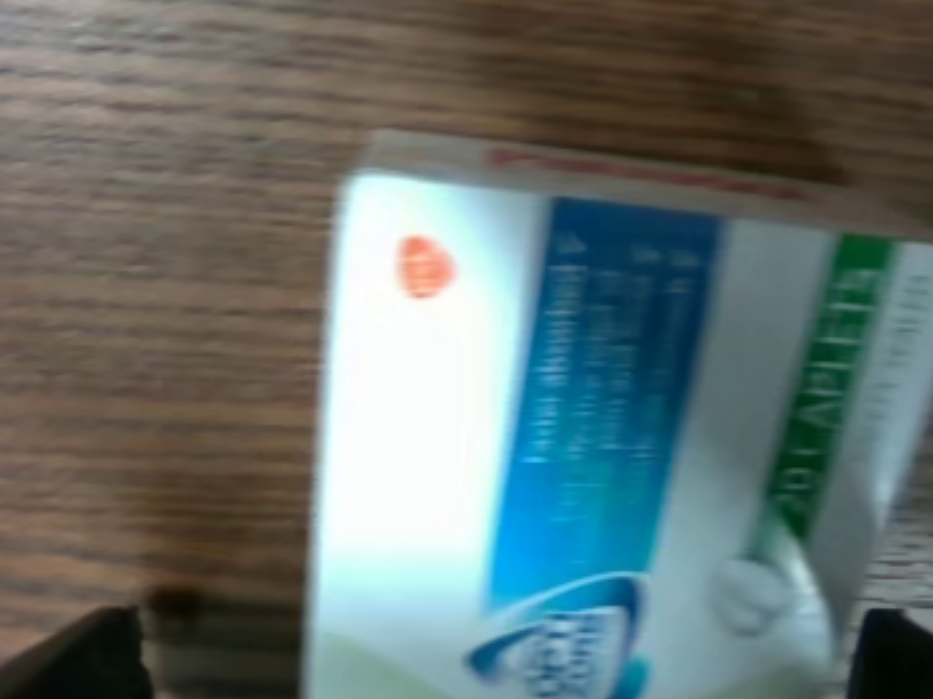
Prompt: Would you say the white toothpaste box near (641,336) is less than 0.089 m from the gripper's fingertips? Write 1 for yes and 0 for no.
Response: 1

